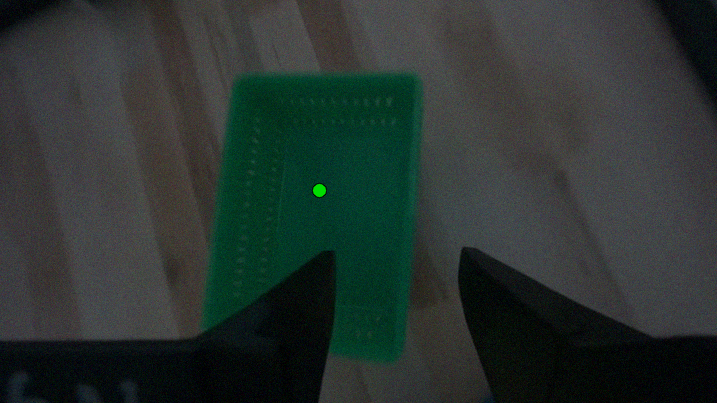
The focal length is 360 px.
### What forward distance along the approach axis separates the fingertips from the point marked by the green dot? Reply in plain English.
Close to 6.1 in.

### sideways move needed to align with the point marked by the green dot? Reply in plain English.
Roughly 1.6 in left for the point marked by the green dot.

